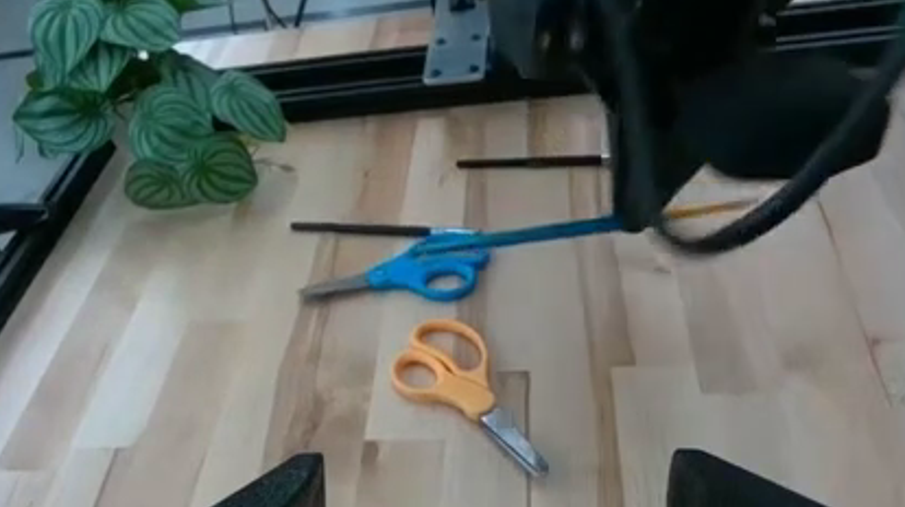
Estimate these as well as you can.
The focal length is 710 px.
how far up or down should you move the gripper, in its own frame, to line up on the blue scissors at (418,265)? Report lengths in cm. Down 4.4 cm
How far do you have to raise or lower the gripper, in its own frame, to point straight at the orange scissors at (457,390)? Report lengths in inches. Down 3.6 in
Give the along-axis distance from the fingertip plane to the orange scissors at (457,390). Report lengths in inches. 10.0 in
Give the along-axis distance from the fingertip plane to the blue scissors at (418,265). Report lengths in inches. 13.6 in
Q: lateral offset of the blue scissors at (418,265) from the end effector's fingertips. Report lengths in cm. Left 2.0 cm
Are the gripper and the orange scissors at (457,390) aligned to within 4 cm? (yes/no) No
